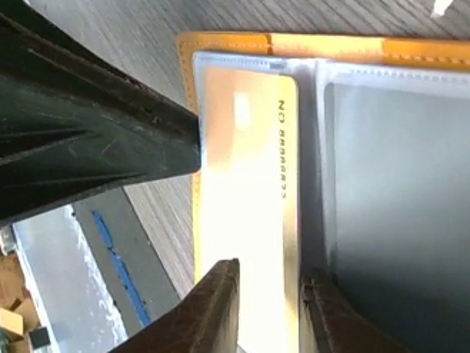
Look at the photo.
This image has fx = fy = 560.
(1) What's the spacing between the jaw tips and the pale yellow credit card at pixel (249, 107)? Report lengths in cm.
Solution: roughly 4 centimetres
